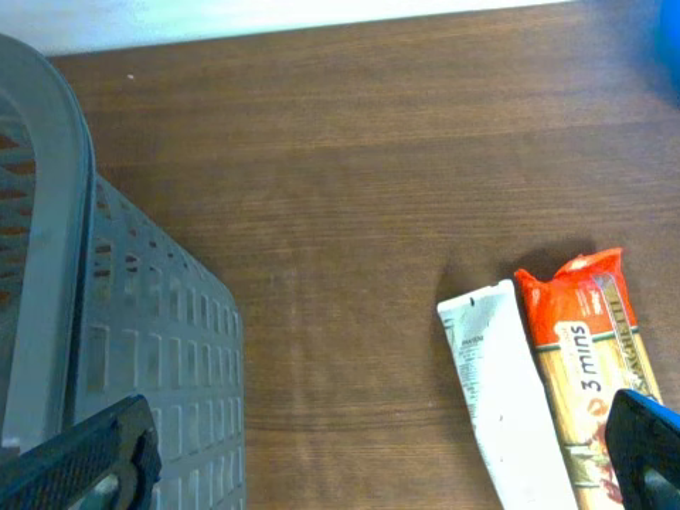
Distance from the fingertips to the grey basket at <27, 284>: 124 mm.
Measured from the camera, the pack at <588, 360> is 354 mm away.
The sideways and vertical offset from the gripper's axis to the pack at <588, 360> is 157 mm to the right and 156 mm down.
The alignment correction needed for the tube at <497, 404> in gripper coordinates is 87 mm to the right and 186 mm down.
